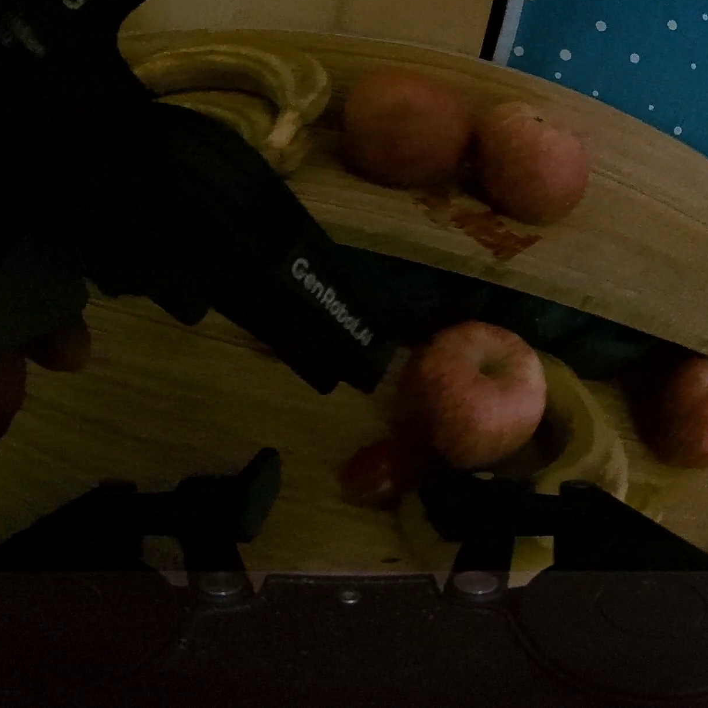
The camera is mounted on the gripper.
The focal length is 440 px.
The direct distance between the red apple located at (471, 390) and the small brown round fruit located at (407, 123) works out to 12.6cm.
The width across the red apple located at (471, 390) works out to 5.8cm.
